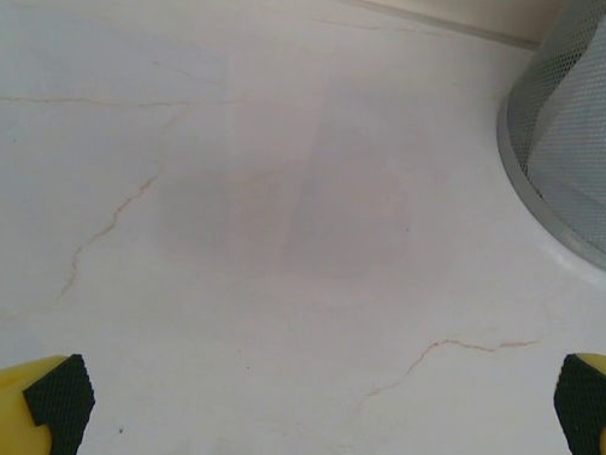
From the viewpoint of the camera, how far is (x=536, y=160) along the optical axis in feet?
1.08

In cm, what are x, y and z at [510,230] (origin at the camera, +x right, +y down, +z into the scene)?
(14.9, 0.2, 33.8)

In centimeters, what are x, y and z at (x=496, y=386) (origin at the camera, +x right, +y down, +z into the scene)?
(11.7, 9.6, 28.6)

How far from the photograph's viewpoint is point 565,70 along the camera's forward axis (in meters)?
0.31

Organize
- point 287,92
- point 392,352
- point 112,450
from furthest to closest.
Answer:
point 287,92
point 392,352
point 112,450

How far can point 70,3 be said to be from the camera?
1.225 feet

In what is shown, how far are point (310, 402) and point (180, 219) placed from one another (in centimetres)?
13.6

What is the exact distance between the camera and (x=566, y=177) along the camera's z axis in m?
0.31

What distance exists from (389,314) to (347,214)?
7.2 centimetres

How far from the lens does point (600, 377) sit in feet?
0.26

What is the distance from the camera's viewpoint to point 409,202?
13.21 inches

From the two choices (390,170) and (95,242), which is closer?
(95,242)

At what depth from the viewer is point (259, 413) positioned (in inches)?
10.29

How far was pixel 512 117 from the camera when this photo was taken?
14.36 inches

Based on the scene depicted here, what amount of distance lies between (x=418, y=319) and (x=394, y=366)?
34 millimetres

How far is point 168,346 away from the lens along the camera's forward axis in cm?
27.0

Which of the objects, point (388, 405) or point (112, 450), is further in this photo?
point (388, 405)

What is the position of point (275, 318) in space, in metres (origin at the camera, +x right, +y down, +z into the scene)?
(-0.016, 0.054, 0.286)

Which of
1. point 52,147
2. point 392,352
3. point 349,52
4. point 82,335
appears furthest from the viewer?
point 349,52

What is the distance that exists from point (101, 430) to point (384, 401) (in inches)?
5.97

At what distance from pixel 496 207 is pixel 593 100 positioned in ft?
0.33

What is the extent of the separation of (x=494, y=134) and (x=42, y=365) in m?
0.37

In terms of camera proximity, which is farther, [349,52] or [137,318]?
[349,52]
